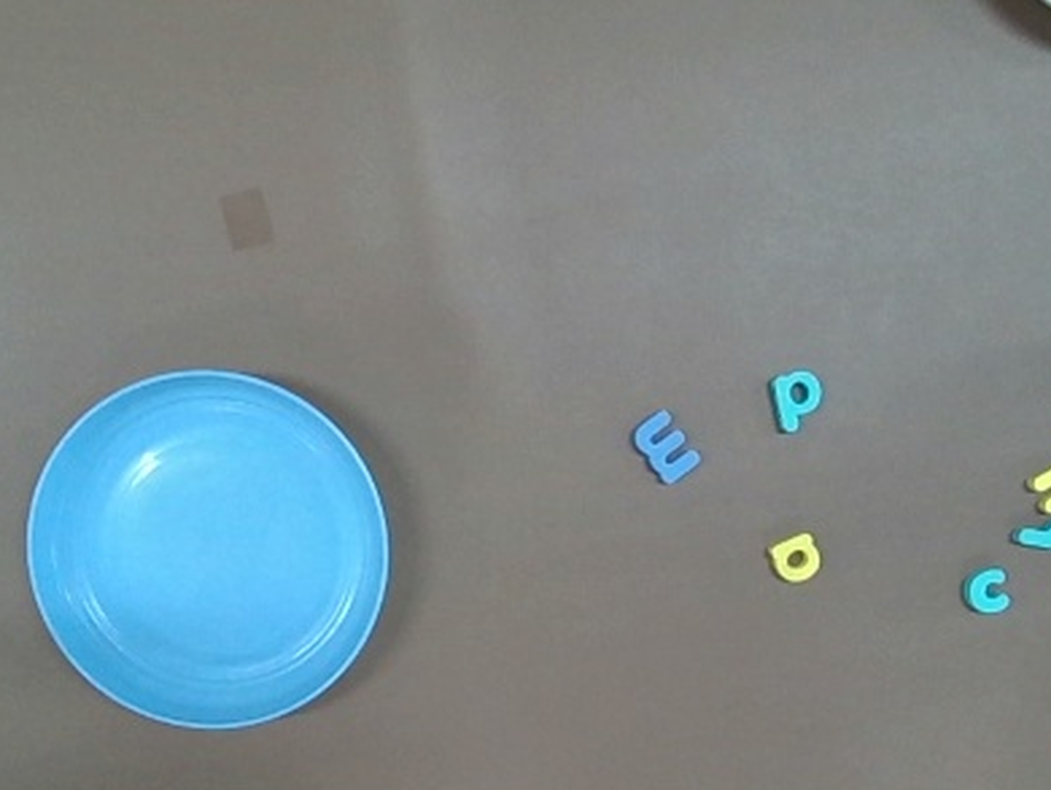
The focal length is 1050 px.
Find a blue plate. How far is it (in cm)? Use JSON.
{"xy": [206, 513], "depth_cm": 58.7}
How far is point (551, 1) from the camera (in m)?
0.553
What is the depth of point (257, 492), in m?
0.585
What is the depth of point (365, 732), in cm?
60.8
